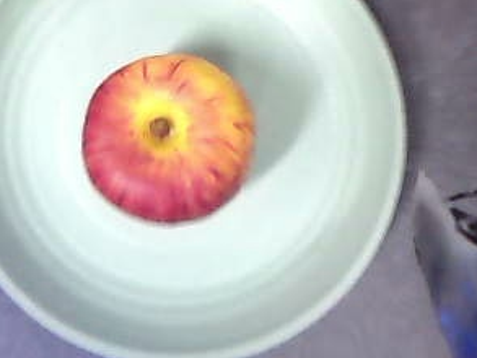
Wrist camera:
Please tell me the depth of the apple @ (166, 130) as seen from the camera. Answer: Roughly 27.4 cm from the viewpoint.
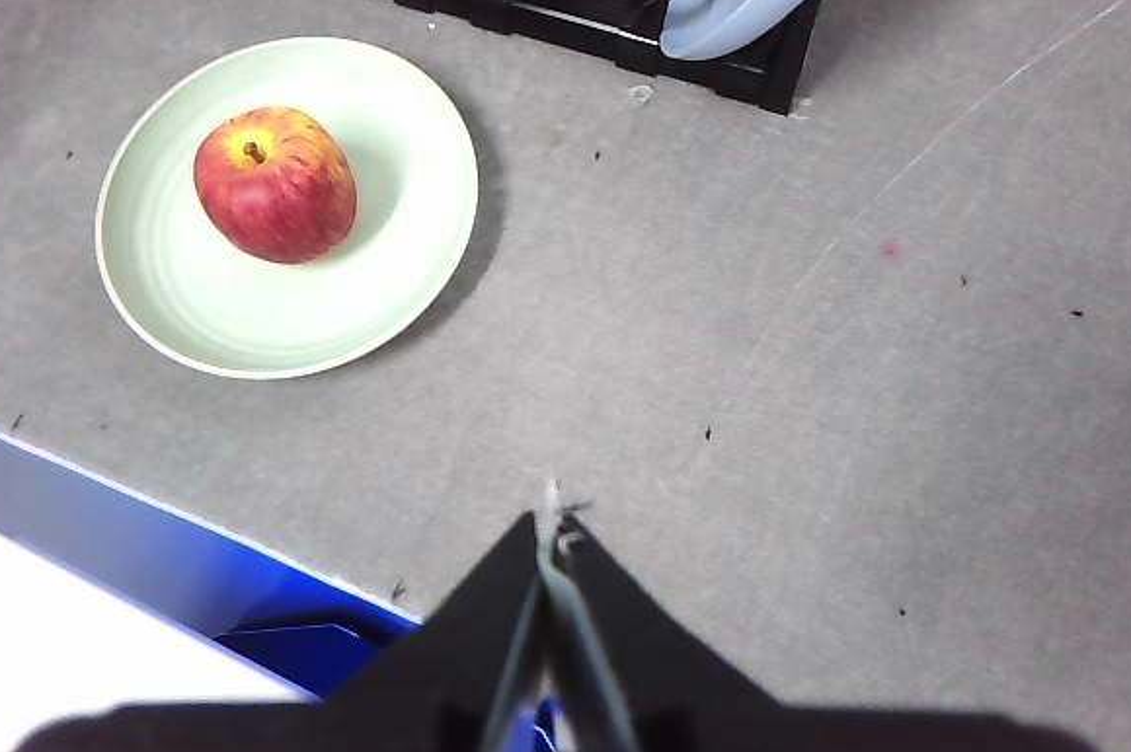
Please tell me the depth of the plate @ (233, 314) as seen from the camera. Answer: Roughly 45.3 cm from the viewpoint.
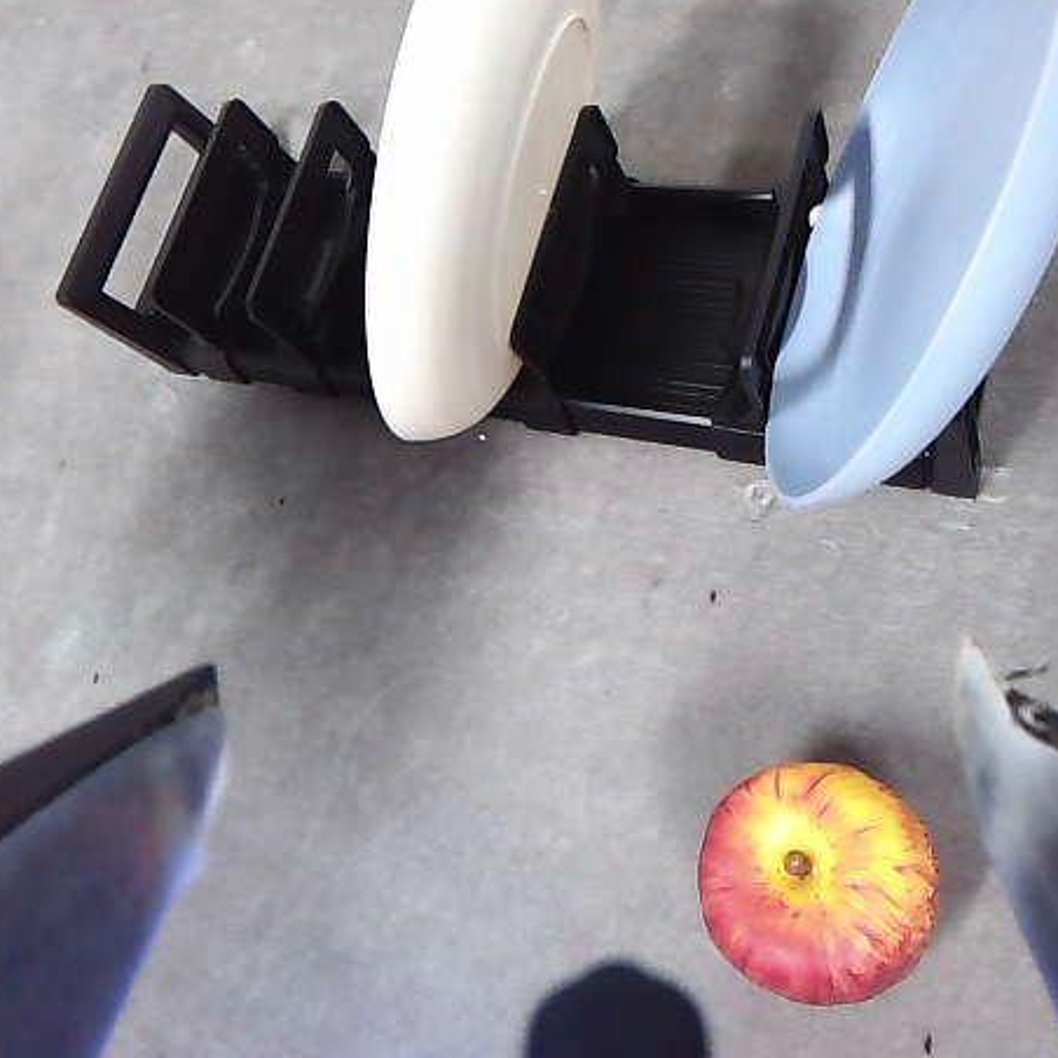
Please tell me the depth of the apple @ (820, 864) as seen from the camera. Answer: Roughly 31.0 cm from the viewpoint.
